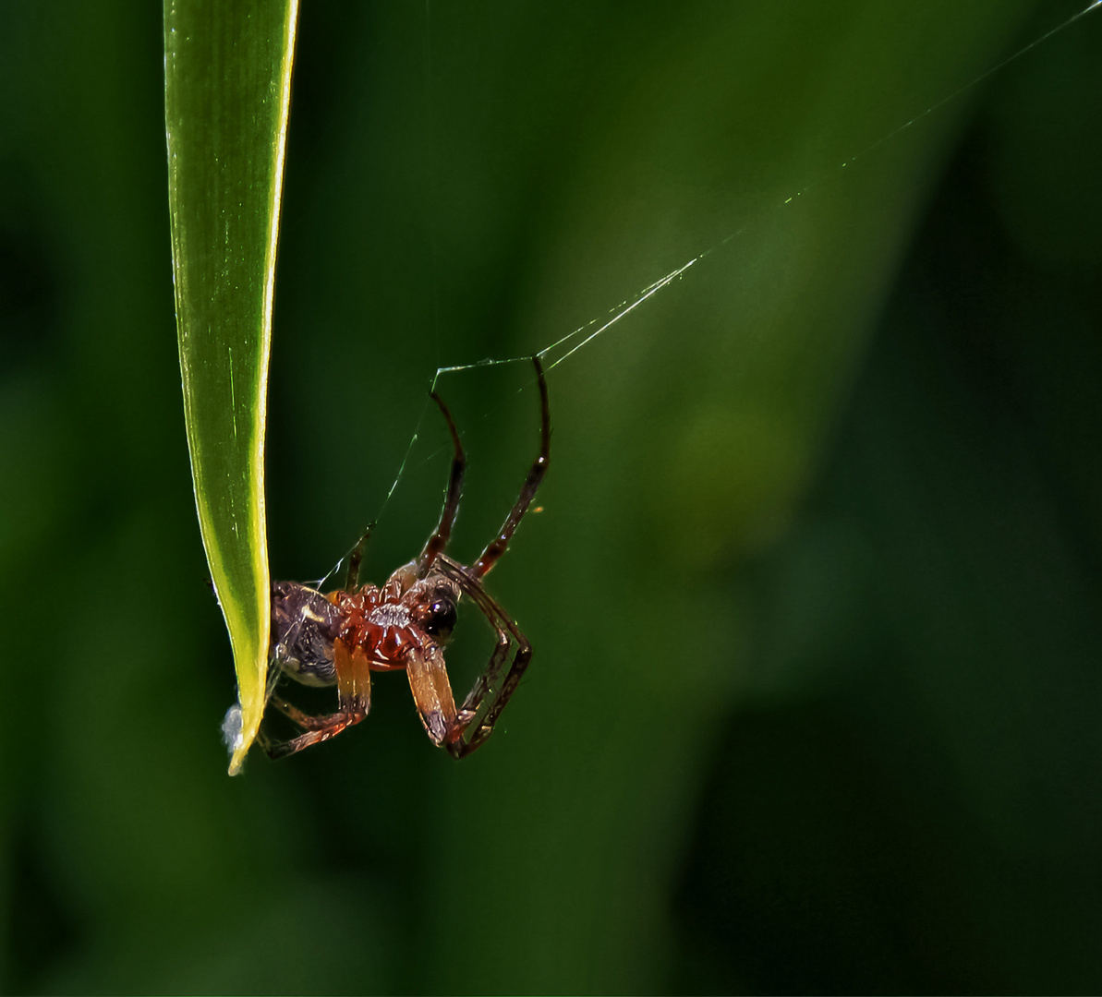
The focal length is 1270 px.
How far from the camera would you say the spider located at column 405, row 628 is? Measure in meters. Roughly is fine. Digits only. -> 0.04
